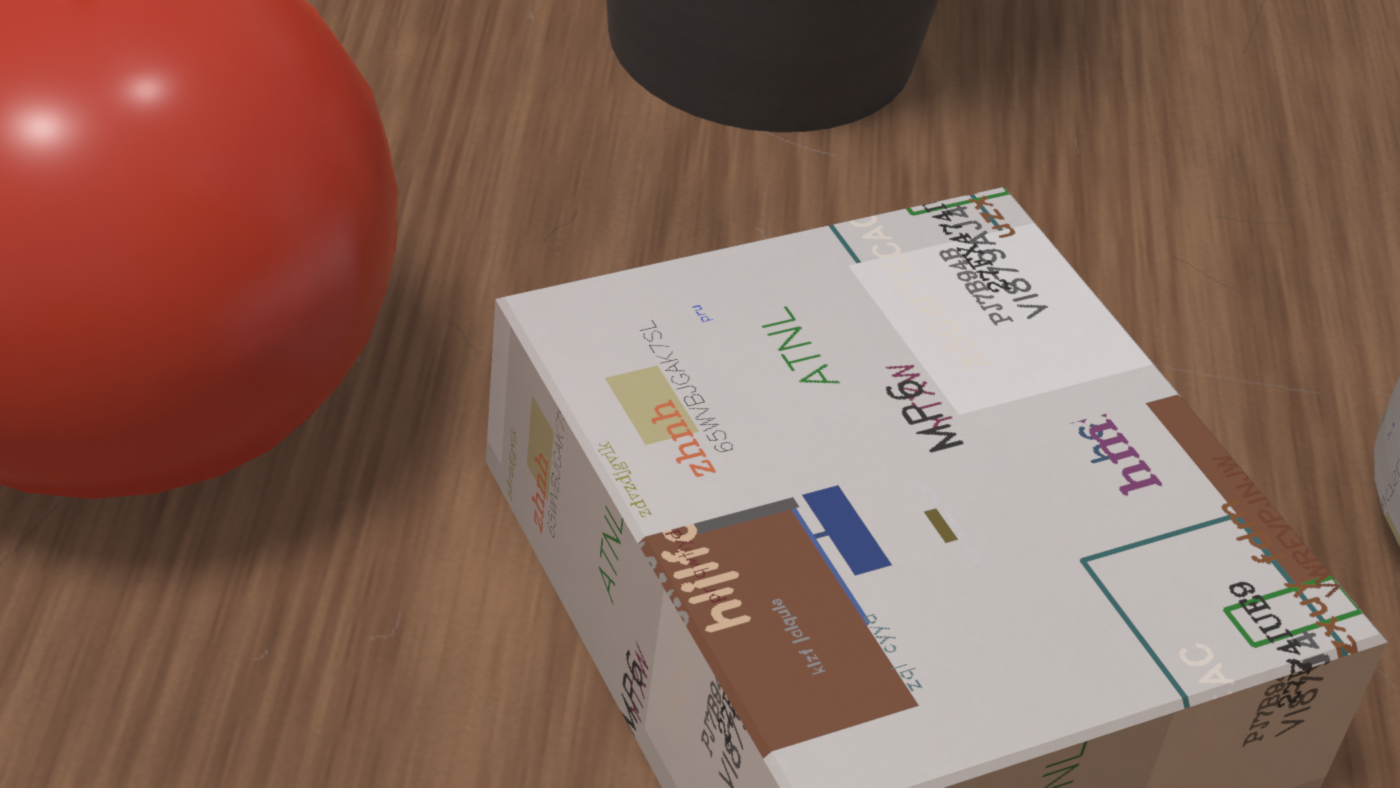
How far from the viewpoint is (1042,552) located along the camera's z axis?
25.6 centimetres

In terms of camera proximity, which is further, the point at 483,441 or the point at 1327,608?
the point at 483,441

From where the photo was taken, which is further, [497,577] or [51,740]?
[497,577]

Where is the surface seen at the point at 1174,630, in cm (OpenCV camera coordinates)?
(5.0, 2.5, 25.0)

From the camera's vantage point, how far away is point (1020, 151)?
358 millimetres

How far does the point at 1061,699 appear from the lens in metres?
0.241

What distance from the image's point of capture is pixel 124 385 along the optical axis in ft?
0.824

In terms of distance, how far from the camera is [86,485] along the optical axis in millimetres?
265

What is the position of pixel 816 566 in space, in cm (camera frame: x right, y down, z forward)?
(1.2, 1.8, 25.1)

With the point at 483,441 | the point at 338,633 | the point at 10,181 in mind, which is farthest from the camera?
the point at 483,441

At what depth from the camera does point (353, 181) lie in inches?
10.39

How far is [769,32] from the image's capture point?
13.38 inches

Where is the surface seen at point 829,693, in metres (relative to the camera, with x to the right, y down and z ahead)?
(0.013, 0.030, 0.238)

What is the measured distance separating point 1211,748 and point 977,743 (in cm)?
3.1

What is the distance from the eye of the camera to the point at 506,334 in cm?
27.7

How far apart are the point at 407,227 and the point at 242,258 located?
80mm

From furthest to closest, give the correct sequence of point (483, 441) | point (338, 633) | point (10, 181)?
1. point (483, 441)
2. point (338, 633)
3. point (10, 181)

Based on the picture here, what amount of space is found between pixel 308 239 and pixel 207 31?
0.082ft

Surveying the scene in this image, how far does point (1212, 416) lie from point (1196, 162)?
58 millimetres

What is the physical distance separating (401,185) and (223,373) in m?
0.086

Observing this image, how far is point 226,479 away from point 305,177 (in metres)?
0.051

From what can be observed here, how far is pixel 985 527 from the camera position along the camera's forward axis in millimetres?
258

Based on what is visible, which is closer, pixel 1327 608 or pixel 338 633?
pixel 1327 608
